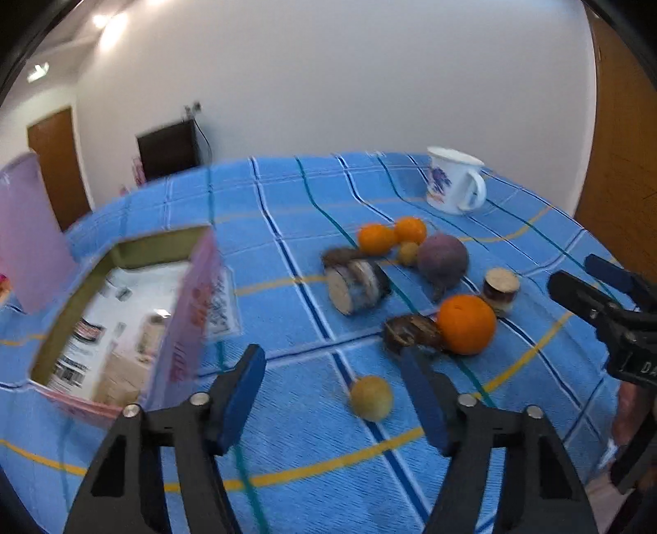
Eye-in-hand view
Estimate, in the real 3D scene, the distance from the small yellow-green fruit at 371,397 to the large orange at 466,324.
8.0 centimeters
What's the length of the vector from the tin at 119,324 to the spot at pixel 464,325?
29.3 centimeters
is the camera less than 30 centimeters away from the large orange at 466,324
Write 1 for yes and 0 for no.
1
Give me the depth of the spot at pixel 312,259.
25.5 centimeters
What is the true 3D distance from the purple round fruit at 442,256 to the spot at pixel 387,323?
8.5 centimeters
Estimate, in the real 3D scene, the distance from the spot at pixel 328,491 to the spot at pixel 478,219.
42.0 centimeters
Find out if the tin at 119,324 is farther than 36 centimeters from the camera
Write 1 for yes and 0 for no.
0
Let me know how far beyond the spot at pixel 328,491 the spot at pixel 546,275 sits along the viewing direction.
14.2 centimeters
